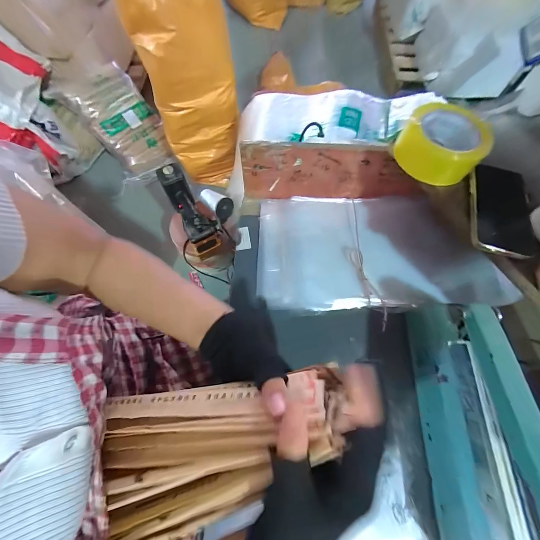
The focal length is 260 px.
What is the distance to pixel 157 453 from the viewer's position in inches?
9.35

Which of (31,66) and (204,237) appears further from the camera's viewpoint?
(31,66)

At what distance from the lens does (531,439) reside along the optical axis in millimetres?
250

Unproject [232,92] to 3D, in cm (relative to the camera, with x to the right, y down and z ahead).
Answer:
(-13.4, -63.0, 91.1)

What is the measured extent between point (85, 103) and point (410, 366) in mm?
1434

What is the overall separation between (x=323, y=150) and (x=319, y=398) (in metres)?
0.38

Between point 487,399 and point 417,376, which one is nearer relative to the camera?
point 487,399

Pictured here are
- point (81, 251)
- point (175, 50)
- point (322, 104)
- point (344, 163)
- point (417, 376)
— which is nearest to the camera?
point (81, 251)

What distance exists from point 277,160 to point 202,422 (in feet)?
1.31

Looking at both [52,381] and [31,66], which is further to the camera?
[31,66]

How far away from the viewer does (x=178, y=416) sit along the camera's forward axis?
23.3 centimetres

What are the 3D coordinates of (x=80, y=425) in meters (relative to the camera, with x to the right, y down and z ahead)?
(-0.150, 0.124, 0.204)

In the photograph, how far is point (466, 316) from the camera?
325 millimetres

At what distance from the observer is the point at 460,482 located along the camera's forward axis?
30.3 cm

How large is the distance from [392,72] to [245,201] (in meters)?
1.42

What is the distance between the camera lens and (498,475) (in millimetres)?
275

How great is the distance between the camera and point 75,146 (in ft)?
3.57

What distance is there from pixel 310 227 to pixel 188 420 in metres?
0.36

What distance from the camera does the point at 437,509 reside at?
32.0cm

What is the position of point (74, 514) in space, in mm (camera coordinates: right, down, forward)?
(-156, 195, 204)

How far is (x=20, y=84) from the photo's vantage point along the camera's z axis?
92.2cm

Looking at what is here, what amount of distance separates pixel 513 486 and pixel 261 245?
0.44 meters

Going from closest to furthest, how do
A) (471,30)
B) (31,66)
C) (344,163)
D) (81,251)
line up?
(81,251) < (344,163) < (31,66) < (471,30)
